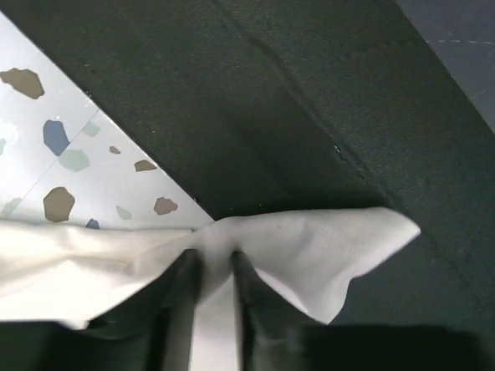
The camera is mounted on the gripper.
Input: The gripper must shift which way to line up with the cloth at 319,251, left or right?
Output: right
